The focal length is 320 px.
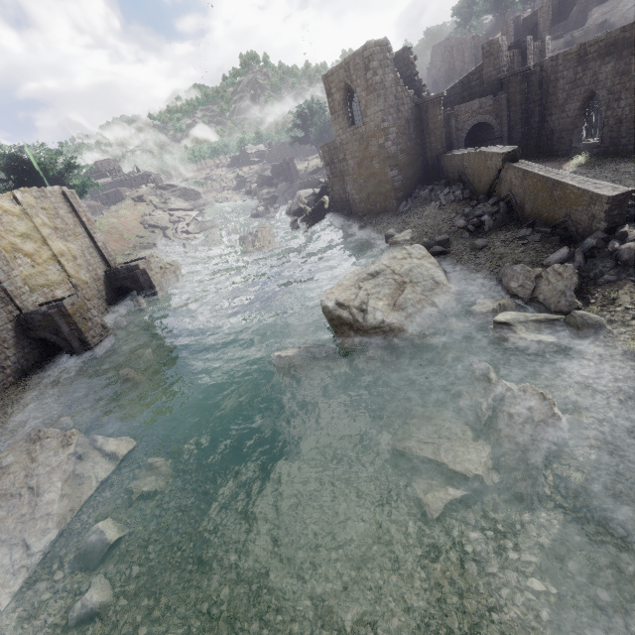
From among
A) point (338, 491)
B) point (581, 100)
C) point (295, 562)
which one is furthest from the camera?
point (581, 100)

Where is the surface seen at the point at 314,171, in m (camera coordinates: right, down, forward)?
(-0.63, -26.75, 58.03)

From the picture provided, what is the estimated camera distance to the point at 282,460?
35.8 feet

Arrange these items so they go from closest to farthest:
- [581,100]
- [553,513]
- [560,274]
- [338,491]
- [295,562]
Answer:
1. [553,513]
2. [295,562]
3. [338,491]
4. [560,274]
5. [581,100]

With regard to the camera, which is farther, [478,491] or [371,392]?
[371,392]

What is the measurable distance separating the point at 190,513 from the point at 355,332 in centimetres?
842

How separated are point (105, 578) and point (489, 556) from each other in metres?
9.76

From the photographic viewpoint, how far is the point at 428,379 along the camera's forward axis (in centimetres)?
1212

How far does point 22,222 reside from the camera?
20.7 meters

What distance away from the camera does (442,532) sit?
7.71 m

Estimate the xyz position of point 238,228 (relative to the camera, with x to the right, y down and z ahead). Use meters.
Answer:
(-10.73, -12.08, 43.19)

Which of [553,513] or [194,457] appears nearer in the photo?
[553,513]

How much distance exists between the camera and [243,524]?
9.23 meters

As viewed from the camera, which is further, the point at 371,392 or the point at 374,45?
the point at 374,45

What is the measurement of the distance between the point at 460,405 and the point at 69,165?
53.5 m

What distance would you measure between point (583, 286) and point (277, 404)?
40.8ft

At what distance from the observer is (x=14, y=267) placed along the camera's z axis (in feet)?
63.5

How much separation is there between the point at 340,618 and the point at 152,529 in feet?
20.1

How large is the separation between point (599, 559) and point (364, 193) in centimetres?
2696

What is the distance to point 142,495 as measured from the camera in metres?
10.7

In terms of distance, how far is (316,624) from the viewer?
22.6ft

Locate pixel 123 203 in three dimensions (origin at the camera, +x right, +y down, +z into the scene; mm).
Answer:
(-39062, -22878, 63938)

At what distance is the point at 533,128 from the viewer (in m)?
24.9
